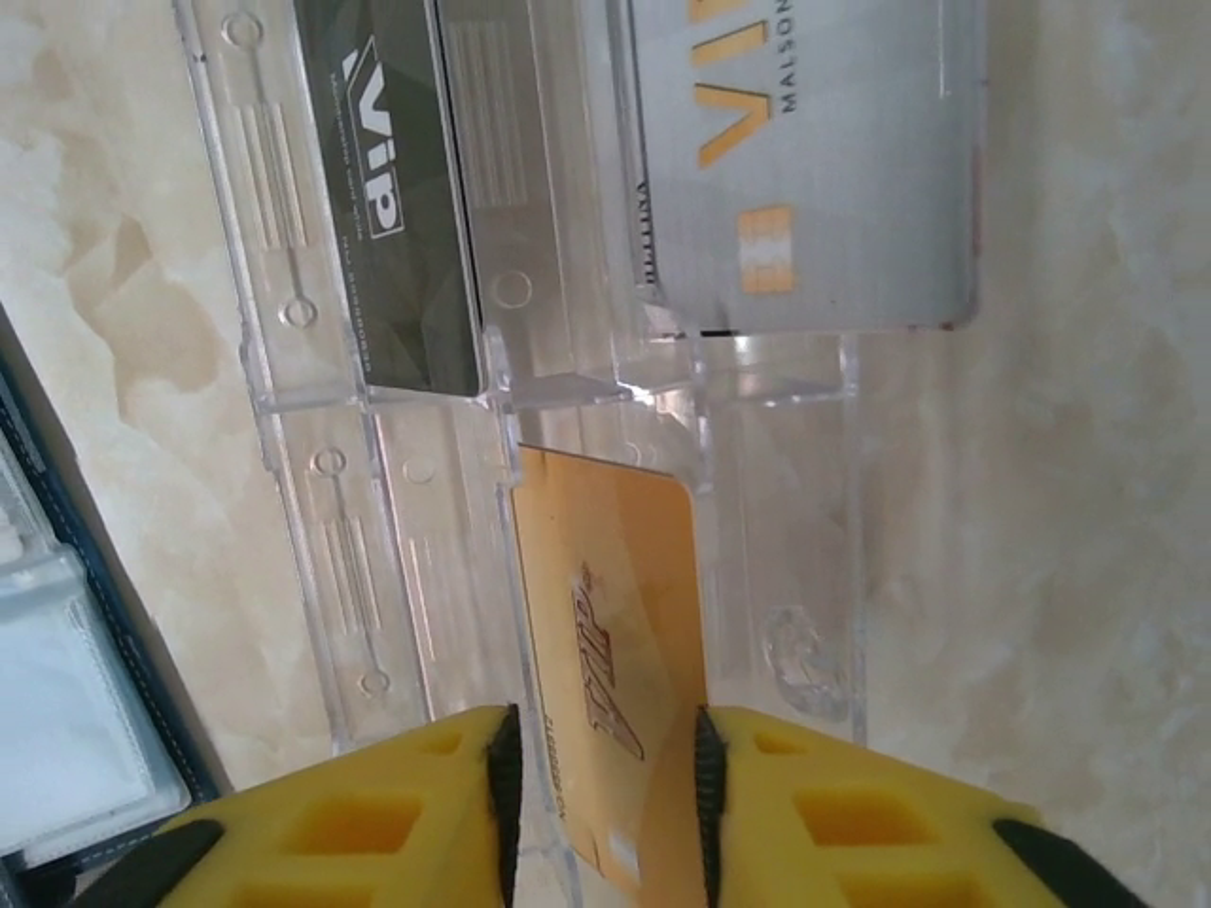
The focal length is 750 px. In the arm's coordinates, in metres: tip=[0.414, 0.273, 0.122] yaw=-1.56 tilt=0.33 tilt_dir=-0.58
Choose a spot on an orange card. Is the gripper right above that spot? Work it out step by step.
Orange card: pixel (606, 606)
Going straight down, the gripper lands at: (570, 635)
Offset right in the picture ≈ 0.005 m
Offset up in the picture ≈ 0.008 m
Picture right, in the arm's axes = (cos(yaw), sin(yaw)) = (cos(-1.56), sin(-1.56)) = (0.011, -1.000)
Picture up, in the arm's axes = (-sin(yaw), cos(yaw)) = (1.000, 0.011)
Move = offset right × picture right + offset up × picture up = 0.005 × (0.011, -1.000) + 0.008 × (1.000, 0.011) = (0.008, -0.005) m
New position = tip + move = (0.414, 0.273) + (0.008, -0.005) = (0.422, 0.268) m
Distance to move = √(0.008² + (-0.005)²) = 0.009 m
Lined up (within 0.02 m)? 0.009 < 0.02, so yes
